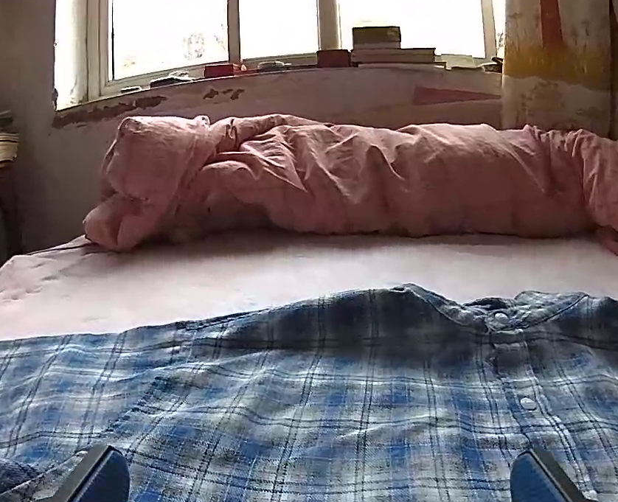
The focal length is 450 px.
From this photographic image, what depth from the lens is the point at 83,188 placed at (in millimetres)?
1150

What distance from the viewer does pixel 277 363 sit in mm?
319

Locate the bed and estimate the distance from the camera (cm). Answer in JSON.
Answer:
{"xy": [170, 284], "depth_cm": 54.0}

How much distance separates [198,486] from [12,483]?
98 mm

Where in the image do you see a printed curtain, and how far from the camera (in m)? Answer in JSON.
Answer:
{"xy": [562, 10], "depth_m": 0.786}

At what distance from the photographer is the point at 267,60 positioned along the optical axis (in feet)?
3.755

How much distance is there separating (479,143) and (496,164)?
0.167 feet

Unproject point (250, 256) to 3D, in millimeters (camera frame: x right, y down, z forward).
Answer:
(-84, 7, 649)

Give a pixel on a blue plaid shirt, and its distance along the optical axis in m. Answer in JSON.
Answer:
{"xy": [356, 489], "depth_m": 0.192}

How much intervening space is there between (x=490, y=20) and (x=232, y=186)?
2.913 ft

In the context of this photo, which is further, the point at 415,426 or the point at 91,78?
the point at 91,78

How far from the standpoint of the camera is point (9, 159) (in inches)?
43.57

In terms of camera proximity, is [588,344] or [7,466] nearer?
[7,466]

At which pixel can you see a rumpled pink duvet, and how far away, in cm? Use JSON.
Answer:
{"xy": [356, 180], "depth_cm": 73.9}

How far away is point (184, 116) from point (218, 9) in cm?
37.8

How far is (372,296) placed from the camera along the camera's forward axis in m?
0.348

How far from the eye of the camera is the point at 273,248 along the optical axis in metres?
0.686

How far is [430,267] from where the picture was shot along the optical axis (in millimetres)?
567

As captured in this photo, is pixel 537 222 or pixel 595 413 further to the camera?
pixel 537 222

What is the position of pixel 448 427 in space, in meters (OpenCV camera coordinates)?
(0.079, 0.098, 0.232)

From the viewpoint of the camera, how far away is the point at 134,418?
0.243 metres
